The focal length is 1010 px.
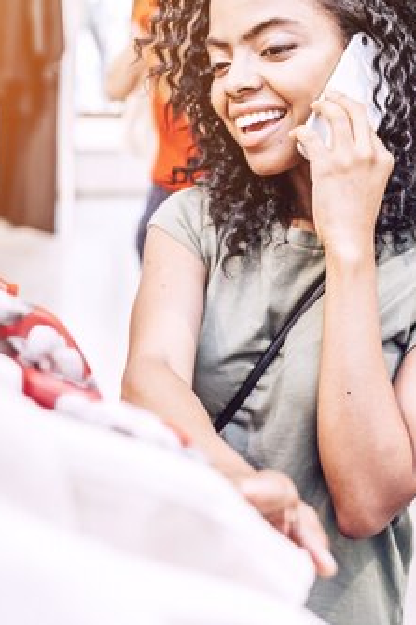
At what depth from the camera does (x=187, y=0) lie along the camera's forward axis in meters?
0.98

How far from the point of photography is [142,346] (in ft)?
2.99

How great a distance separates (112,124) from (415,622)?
5240 millimetres

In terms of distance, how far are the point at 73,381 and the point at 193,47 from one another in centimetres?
52

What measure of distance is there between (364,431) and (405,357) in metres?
0.12

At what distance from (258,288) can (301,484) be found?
0.19 m

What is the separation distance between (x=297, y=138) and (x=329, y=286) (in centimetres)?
12

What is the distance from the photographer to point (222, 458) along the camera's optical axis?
0.71 metres

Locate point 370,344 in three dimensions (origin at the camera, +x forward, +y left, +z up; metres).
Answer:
(0.80, -0.13, -0.03)

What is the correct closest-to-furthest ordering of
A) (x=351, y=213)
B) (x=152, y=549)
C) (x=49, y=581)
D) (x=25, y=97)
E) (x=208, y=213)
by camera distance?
1. (x=49, y=581)
2. (x=152, y=549)
3. (x=351, y=213)
4. (x=208, y=213)
5. (x=25, y=97)

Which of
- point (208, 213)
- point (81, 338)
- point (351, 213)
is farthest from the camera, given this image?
point (81, 338)

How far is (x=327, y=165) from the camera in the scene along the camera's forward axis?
31.4 inches

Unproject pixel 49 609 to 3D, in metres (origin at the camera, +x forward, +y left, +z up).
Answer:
(0.39, 0.06, -0.12)

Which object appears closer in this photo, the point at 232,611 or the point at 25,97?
the point at 232,611

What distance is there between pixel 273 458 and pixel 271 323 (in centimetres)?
13

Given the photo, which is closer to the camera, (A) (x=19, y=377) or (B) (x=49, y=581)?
(B) (x=49, y=581)

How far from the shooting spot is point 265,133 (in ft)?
2.91

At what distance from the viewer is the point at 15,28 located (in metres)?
4.37

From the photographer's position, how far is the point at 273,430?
91 cm

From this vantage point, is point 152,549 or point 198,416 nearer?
point 152,549

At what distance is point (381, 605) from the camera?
923 millimetres

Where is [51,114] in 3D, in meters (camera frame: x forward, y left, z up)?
(4.75, 0.71, 0.90)

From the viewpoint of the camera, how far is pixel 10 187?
5.00 metres
